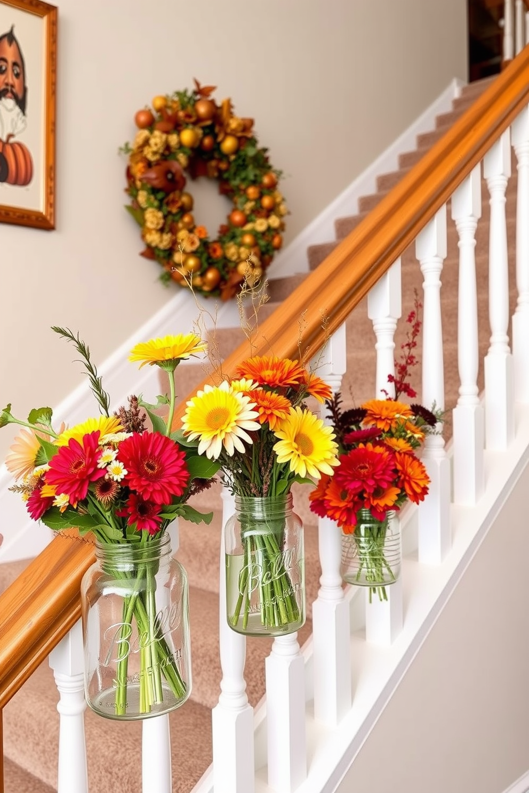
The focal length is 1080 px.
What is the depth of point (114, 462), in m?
1.031
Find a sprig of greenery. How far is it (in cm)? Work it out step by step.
Position in the image: (87, 366)
Endpoints: (65, 328), (108, 414)
Size in pixels = sqrt((108 - 65)**2 + (414 - 328)**2) = 96 px
True size ~ 9.8 cm
Depth = focal length * true size / size in pixels = 1080 * 9.8 / 96 = 110.2 cm
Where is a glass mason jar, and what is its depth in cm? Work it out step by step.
Position in the image: (136, 630)
Endpoints: (135, 544), (136, 718)
Size in pixels = sqrt((136 - 135)**2 + (718 - 544)**2) = 174 px
True size ~ 17.4 cm
Depth = focal length * true size / size in pixels = 1080 * 17.4 / 174 = 108.0 cm
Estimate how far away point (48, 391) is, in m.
2.306
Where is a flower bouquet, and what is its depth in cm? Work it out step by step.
Position in the image: (263, 482)
Endpoints: (258, 356), (268, 634)
Size in pixels = sqrt((268 - 258)**2 + (634 - 356)**2) = 278 px
True size ~ 30.0 cm
Depth = focal length * true size / size in pixels = 1080 * 30.0 / 278 = 116.5 cm
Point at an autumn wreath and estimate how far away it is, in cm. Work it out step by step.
Position in the image: (213, 158)
Endpoints: (172, 94), (235, 292)
Size in pixels = sqrt((235 - 172)**2 + (292 - 94)**2) = 208 px
True size ~ 48.5 cm
Depth = focal length * true size / size in pixels = 1080 * 48.5 / 208 = 251.8 cm
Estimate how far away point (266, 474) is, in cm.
116.6
